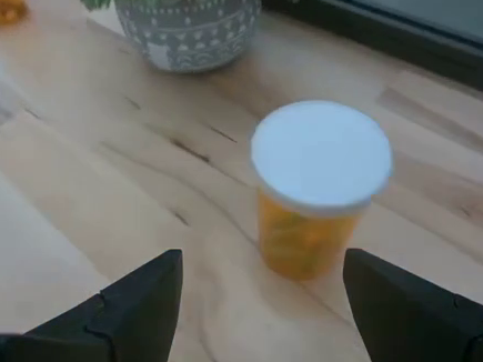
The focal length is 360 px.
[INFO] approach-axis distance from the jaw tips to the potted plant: 5 inches
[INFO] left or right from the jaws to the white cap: Right
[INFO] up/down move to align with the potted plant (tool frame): 3 inches up
